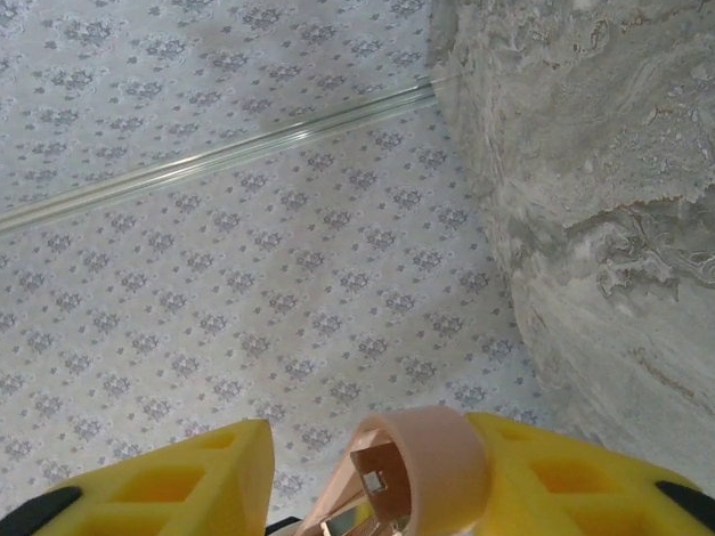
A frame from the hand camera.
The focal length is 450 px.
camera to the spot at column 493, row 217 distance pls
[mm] 627 millimeters
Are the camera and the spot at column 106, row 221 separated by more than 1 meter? No
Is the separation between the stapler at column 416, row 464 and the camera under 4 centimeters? No
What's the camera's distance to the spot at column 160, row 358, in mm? 777 millimeters
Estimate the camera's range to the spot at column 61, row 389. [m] 0.787 meters
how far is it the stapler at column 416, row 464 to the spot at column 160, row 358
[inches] 31.5 inches
